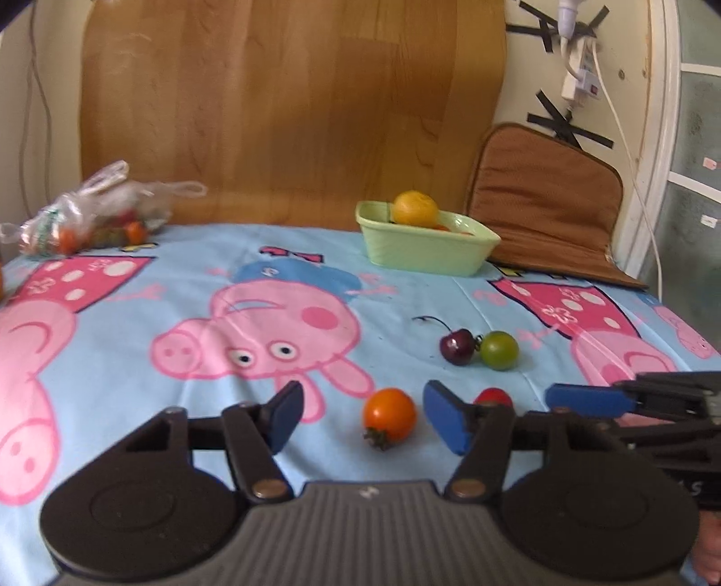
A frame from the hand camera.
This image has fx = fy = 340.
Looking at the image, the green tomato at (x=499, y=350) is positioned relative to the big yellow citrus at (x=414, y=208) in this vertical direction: down.
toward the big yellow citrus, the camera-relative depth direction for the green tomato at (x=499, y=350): farther
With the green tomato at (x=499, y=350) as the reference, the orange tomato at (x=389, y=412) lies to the left in the picture.
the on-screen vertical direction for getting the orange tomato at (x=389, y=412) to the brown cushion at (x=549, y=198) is up
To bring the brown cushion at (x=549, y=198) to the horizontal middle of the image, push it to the left.
